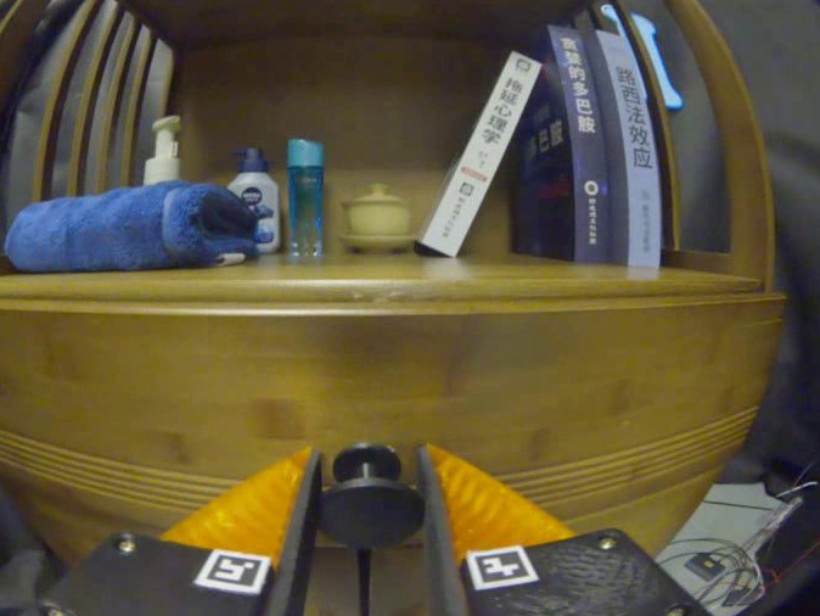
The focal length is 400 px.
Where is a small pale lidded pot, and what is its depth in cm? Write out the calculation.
Pixel: (377, 216)
Edge pixels: (346, 219), (411, 219)
Size in pixels = 411 − 346 = 65 px
Real size ≈ 6.8 cm
Distance from the camera = focal length × real size ÷ size in pixels = 400 × 6.8 ÷ 65 = 41.8 cm
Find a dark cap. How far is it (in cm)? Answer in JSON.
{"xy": [252, 160], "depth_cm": 41.0}
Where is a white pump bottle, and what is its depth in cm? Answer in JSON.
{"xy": [163, 152], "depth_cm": 37.2}
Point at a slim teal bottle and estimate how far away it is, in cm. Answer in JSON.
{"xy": [304, 197], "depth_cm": 40.8}
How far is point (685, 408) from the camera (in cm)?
17.8
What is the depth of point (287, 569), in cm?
7.1
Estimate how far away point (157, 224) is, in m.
0.20
